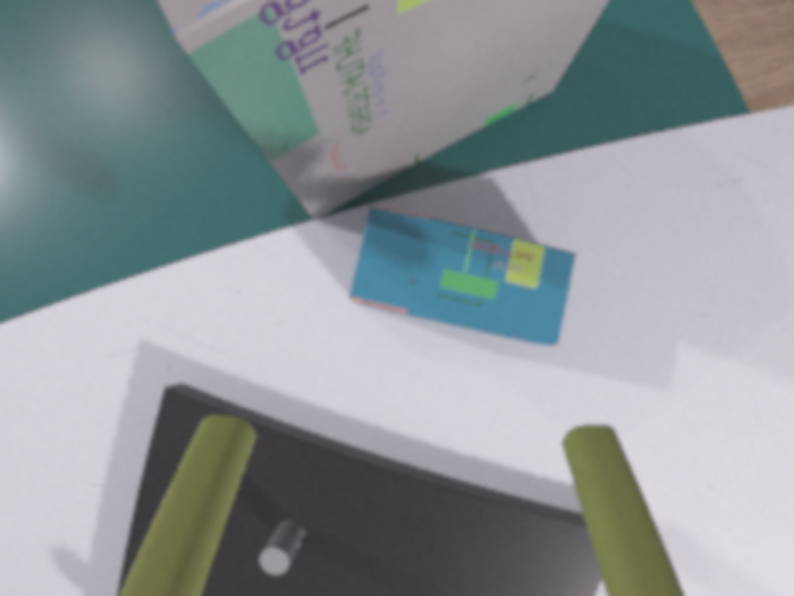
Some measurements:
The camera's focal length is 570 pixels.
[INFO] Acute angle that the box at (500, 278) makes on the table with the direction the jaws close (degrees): 12 degrees
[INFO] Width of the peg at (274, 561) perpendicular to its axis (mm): 9 millimeters
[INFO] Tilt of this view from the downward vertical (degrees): 3 degrees
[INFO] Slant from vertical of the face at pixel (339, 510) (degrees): 90 degrees
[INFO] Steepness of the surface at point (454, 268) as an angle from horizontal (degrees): 0 degrees
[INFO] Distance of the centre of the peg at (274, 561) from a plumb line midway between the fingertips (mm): 61 millimeters
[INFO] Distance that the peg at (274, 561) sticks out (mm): 28 millimeters
